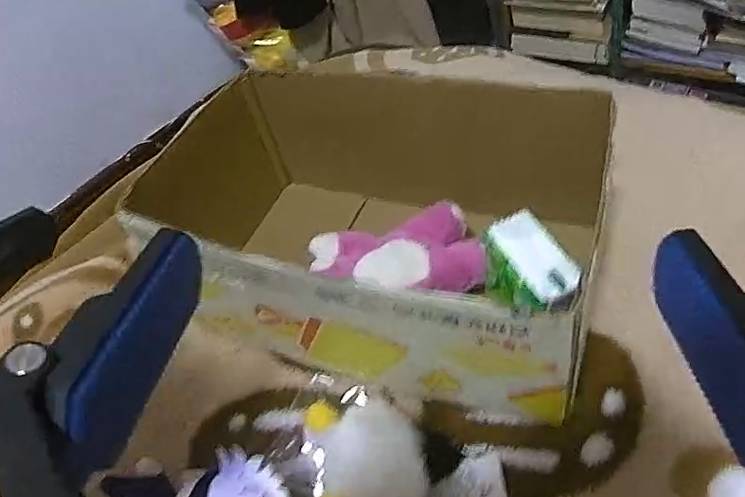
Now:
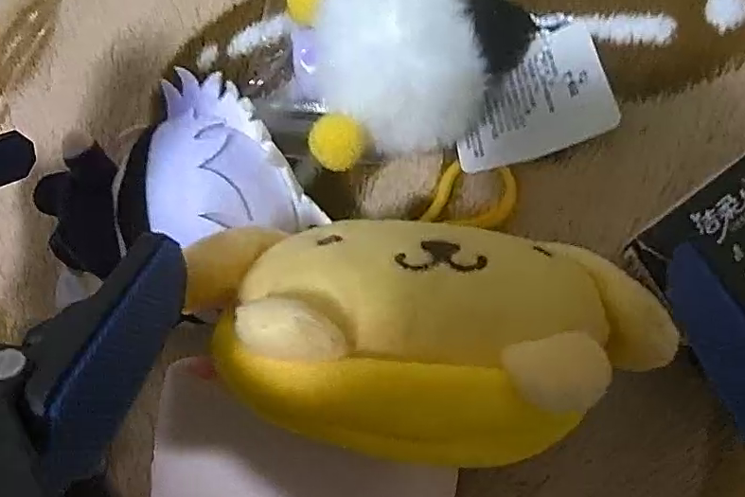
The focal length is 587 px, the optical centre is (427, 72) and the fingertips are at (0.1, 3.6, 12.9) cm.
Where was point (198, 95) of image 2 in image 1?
[243, 466]
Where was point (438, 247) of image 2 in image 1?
out of view
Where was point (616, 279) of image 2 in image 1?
out of view
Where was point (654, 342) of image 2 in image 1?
out of view
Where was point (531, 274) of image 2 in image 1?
out of view
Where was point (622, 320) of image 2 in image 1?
out of view
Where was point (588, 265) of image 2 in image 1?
out of view
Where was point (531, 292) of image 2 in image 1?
out of view
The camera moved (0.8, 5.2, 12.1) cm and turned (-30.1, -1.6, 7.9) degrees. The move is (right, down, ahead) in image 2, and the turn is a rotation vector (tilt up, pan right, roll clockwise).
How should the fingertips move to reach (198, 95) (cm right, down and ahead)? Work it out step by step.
In image 1: (243, 466)
Lens distortion: too large to triangulate
Estimated depth ≈ 17.1 cm
Right of the camera ≈ -7.1 cm
Down from the camera ≈ 0.7 cm
From the fingertips = (right, down, depth) - fingertips = (-7.1, 0.7, 17.1) - (0.1, 3.6, 12.9) = (-7.2, -2.9, 4.2) cm
Between the fingers? no
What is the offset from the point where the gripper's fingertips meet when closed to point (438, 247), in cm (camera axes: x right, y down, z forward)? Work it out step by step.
In image 1: out of view, so can't triangulate
Estimated depth ≈ 11.9 cm
Right of the camera ≈ 0.2 cm
Down from the camera ≈ 3.7 cm
From the fingertips = (right, down, depth) - fingertips = (0.2, 3.7, 11.9) - (0.1, 3.6, 12.9) = (0.1, 0.1, -1.0) cm
Between the fingers? yes
